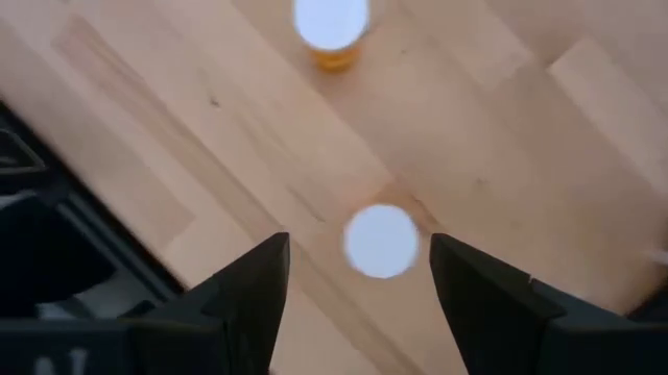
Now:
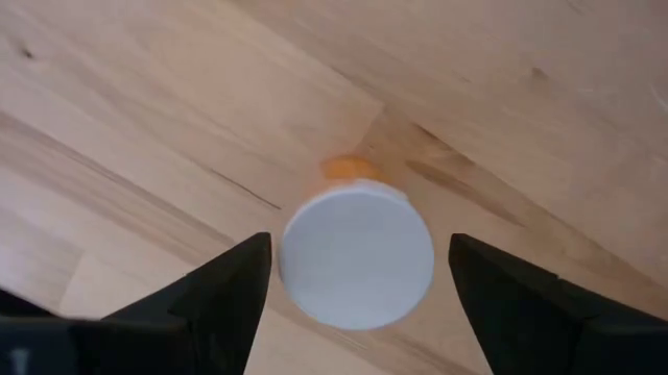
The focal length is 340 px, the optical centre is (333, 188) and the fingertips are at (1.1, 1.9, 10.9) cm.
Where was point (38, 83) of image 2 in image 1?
[214, 119]
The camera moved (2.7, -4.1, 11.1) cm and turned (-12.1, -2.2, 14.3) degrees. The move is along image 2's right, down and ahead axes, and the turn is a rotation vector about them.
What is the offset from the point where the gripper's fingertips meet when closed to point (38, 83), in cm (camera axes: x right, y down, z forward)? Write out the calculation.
In image 1: (214, 119)
Lens distortion: small
With the camera's turn undone = (214, 119) rotated by (12.1, 2.2, -14.3) degrees = (199, 74)
Disparity in x = 199 - 38 = 161 px
Pixels from centre = 199 - 333 = -134 px
Depth = (focal length * move right - pixels from centre * move ahead) / disparity = (340 * 2.7 - (-134) * 11.1) / 161 = (918 - (-1487.4)) / 161 = 2405.4 / 161 = 14.9 cm
Right of the camera ~ -13.1 cm
Down from the camera ~ -4.7 cm
Offset = (right, down, depth) - fingertips = (-13.1, -4.7, 14.9) - (1.1, 1.9, 10.9) = (-14.2, -6.6, 4.0) cm
Between the fingers? no
